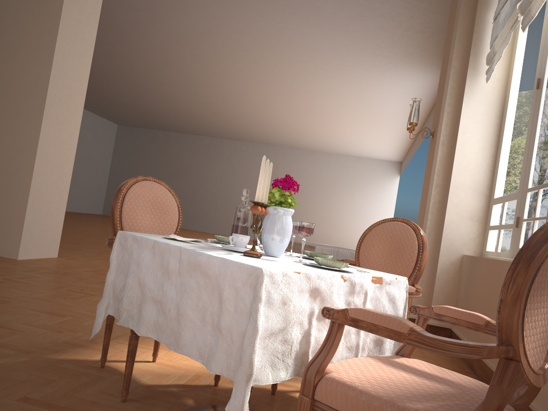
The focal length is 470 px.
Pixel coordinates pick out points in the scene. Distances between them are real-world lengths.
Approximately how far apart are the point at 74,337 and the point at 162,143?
1852 centimetres

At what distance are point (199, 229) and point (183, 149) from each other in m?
3.53

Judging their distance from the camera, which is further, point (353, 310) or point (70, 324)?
point (70, 324)

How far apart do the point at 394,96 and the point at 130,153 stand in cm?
1354

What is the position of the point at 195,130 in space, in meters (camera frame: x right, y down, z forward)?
(-3.16, -3.24, 19.00)

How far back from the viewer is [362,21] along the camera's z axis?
711cm

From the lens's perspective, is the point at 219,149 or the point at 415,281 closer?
the point at 415,281

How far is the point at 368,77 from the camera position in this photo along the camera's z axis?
9.52 metres

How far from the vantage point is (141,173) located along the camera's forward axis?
20505 mm

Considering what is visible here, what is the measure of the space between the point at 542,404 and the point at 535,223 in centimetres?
127

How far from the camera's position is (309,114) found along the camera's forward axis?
13.4m

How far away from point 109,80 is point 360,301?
520 inches

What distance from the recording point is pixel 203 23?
8162 mm

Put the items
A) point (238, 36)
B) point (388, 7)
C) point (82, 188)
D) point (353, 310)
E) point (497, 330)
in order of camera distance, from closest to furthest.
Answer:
point (497, 330)
point (353, 310)
point (388, 7)
point (238, 36)
point (82, 188)

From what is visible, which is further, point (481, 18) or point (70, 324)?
point (481, 18)

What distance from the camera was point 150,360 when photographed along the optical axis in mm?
2440

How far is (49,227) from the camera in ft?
17.5

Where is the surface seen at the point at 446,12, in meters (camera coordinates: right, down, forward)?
(2.33, -2.69, 6.42)

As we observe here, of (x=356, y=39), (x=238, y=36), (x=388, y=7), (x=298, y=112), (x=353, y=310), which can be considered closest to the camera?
(x=353, y=310)

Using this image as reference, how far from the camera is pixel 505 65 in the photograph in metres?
4.23

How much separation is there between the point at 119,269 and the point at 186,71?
10162 mm

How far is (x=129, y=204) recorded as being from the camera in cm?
228

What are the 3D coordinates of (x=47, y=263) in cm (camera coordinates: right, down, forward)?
(-240, 55, 503)
